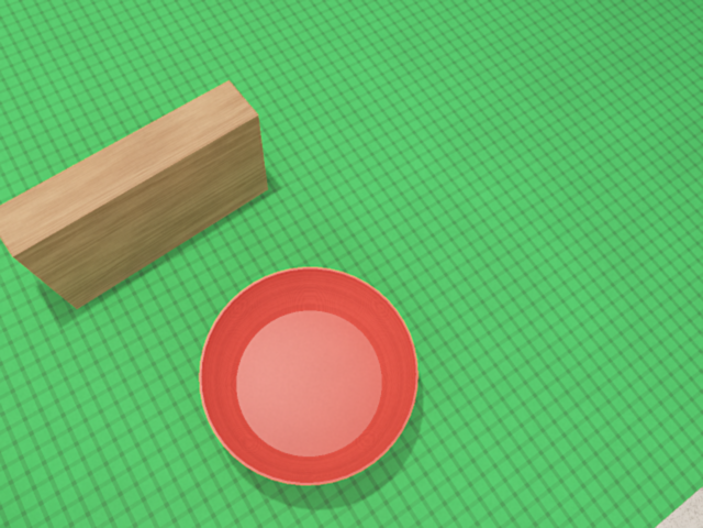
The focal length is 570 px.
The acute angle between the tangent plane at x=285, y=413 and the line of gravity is 90°.
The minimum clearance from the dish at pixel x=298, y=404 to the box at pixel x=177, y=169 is 7 cm.
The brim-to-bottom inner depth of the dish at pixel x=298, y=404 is 4 cm.
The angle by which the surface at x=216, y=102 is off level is 0°.
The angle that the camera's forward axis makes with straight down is 22°.
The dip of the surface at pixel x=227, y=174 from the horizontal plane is 90°.
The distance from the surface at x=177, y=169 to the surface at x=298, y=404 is 16 cm.
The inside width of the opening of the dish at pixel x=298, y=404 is 13 cm.
